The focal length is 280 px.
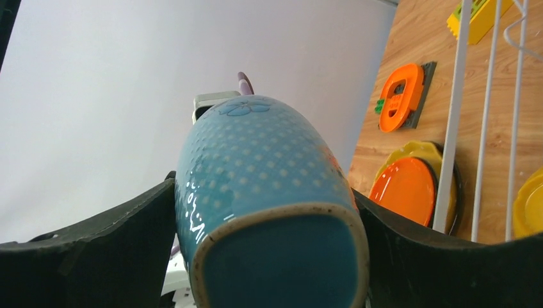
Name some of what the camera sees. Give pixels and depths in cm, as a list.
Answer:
- blue mug (256, 147): 9.3 cm

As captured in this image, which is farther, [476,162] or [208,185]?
[476,162]

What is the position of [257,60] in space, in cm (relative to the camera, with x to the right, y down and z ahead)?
(-3.0, -25.3, 75.8)

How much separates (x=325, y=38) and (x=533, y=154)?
591 millimetres

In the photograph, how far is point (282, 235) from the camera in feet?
0.25

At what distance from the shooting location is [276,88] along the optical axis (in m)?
0.76

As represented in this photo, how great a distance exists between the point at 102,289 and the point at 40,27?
910 millimetres

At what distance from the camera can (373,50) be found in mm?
780

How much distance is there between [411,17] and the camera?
65.2 centimetres

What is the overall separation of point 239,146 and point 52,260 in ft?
0.19

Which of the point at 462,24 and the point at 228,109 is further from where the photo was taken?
the point at 462,24

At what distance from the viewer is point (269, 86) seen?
0.76 meters

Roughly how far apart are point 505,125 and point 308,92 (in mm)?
492

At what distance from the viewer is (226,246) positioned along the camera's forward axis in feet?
0.25

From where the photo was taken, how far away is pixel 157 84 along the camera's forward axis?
0.74 m

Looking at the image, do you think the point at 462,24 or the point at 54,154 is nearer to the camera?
the point at 462,24

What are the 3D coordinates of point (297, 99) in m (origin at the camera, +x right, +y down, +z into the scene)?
(0.080, -0.149, 0.769)

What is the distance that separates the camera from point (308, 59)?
76.8cm
